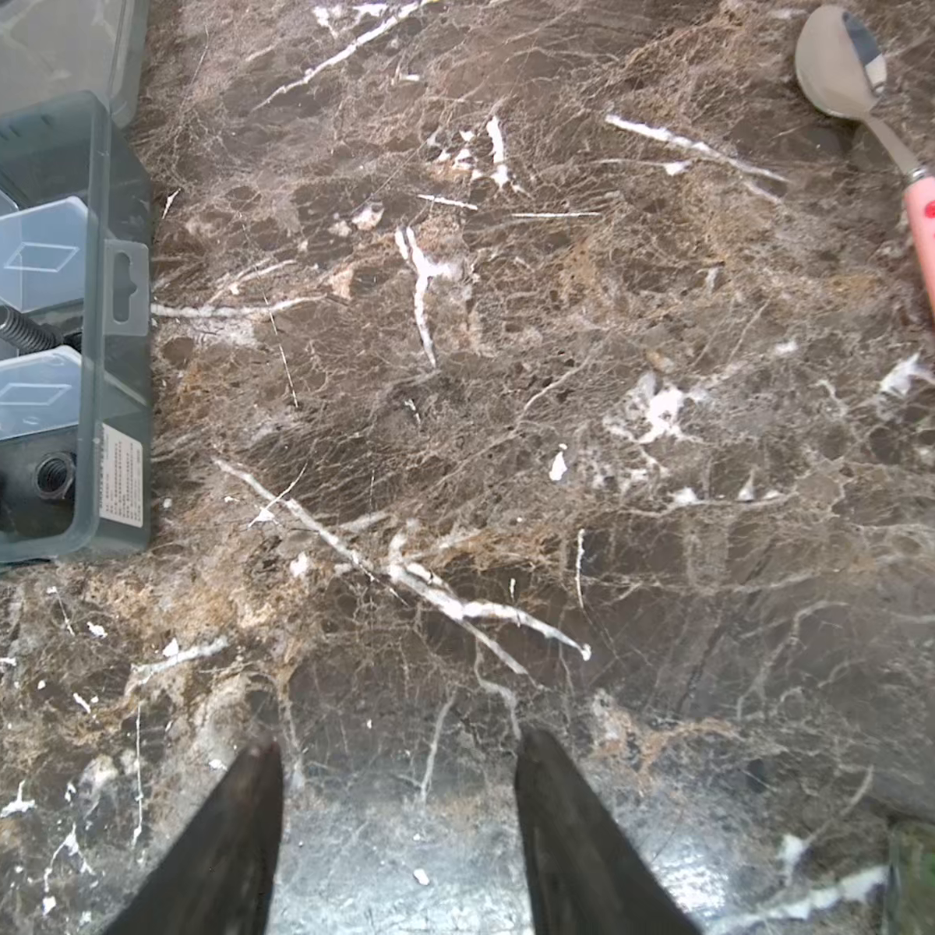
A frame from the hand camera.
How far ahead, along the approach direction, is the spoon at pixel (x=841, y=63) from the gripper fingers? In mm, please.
Projected onto the approach axis, the distance from the fingertips to the spoon at pixel (x=841, y=63) comes to 223 millimeters.

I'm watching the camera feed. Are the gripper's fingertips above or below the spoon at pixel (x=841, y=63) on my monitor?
The gripper's fingertips appear below the spoon at pixel (x=841, y=63) in the photo.

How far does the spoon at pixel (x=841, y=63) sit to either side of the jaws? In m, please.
Lining my fingers up with the spoon at pixel (x=841, y=63) takes a sideways move of 0.201 meters to the right.

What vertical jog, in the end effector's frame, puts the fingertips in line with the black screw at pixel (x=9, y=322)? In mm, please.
The TCP, moving up or down in the tool frame to center on the black screw at pixel (x=9, y=322), needs to go 36 millimeters up.

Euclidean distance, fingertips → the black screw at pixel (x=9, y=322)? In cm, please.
From the end effector fingertips to the black screw at pixel (x=9, y=322) it is 23.9 centimeters.

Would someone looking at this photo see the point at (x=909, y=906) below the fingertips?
Yes.

